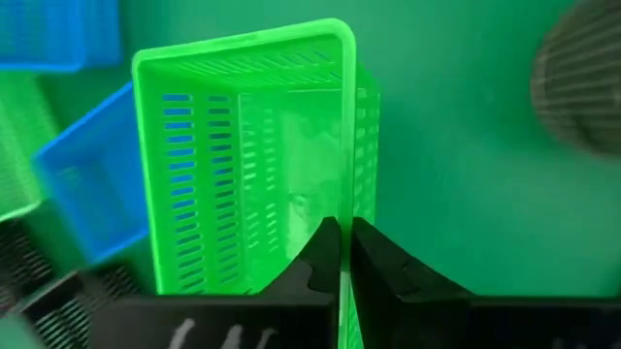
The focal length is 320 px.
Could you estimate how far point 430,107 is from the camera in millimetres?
264

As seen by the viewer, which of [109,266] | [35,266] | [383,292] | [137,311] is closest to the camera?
[137,311]

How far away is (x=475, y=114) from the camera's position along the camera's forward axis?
0.848 feet

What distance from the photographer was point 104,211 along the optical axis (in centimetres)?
31.0

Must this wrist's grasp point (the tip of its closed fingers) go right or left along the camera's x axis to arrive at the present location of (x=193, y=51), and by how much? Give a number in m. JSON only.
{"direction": "left", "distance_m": 0.059}

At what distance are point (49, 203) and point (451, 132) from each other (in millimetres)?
440

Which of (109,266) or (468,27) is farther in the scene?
(109,266)

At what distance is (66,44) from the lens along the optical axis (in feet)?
1.045

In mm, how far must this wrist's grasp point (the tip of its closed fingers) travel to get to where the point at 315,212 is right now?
86

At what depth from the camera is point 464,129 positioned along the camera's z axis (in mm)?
262

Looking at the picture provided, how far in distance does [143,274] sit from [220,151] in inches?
10.06

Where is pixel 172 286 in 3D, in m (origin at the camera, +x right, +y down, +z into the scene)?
(-0.072, 0.056, 0.162)

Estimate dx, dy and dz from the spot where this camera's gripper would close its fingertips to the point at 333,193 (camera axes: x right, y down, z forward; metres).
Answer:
(0.002, -0.009, 0.079)

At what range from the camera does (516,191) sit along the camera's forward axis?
0.263m

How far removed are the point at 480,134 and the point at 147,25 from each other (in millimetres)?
321

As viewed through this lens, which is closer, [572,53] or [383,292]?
[383,292]

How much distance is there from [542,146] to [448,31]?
0.120m

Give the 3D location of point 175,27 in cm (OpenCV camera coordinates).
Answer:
(-13.0, -14.2, 29.6)

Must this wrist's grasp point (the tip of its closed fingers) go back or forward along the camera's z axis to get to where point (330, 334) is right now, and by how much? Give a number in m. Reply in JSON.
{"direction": "back", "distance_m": 0.072}

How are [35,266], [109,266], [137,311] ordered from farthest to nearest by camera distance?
[35,266] → [109,266] → [137,311]

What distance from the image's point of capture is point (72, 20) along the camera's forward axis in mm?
313

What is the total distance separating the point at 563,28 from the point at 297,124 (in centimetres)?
19.1

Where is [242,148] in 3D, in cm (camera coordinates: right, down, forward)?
(-4.3, -1.7, 19.4)

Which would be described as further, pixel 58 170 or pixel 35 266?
pixel 35 266

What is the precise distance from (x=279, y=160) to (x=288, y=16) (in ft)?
0.500

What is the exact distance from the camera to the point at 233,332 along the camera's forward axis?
36 millimetres

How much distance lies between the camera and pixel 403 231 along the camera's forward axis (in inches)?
11.37
